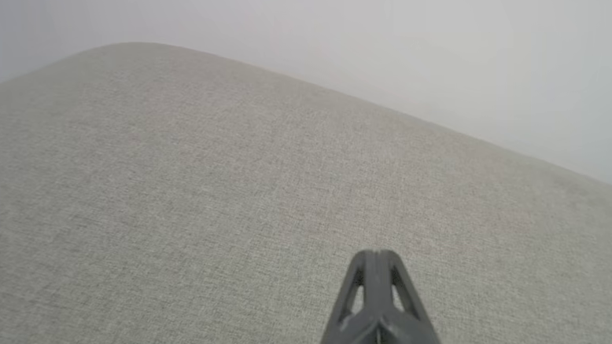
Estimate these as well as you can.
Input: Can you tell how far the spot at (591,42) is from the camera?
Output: I'd estimate 55.3 cm.
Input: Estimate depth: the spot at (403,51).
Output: Approximately 62.3 cm.
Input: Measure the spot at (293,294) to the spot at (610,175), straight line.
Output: It's about 72.6 cm.
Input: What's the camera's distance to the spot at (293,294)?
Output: The depth is 22.0 cm.
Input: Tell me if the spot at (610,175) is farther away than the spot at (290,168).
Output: Yes
